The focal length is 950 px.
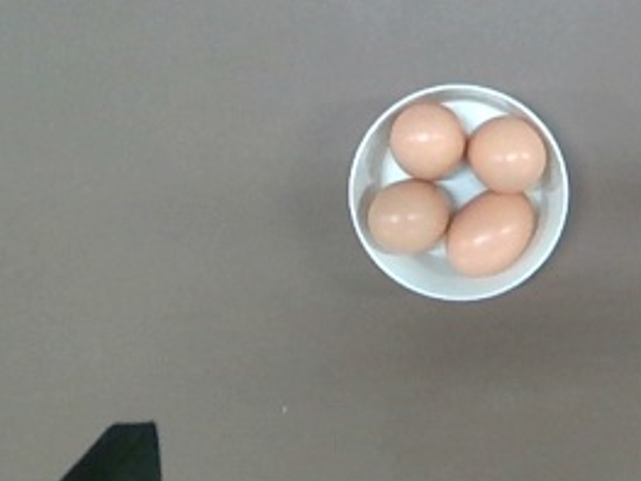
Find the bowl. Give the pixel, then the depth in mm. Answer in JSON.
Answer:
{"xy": [359, 184], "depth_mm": 537}

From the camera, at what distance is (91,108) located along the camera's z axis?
0.587 meters

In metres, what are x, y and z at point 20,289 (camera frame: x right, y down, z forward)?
(-0.177, 0.027, 0.623)

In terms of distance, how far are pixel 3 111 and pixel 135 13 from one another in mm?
99

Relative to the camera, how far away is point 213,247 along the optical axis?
0.593m

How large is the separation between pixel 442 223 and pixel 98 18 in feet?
0.773

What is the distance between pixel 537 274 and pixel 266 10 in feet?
0.730

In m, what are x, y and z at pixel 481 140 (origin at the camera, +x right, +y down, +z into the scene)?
(0.086, -0.053, 0.504)

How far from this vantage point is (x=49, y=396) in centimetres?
63.6

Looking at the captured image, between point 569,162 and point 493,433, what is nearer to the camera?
point 569,162

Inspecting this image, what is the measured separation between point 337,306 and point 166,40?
0.187m

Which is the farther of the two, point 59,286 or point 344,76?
point 59,286

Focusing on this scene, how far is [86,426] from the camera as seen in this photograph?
0.636m

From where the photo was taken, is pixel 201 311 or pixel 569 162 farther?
pixel 201 311

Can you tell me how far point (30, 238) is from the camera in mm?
614

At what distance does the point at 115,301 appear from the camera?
61.3 cm

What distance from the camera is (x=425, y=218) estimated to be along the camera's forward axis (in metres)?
0.514

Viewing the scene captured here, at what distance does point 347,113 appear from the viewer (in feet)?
1.831
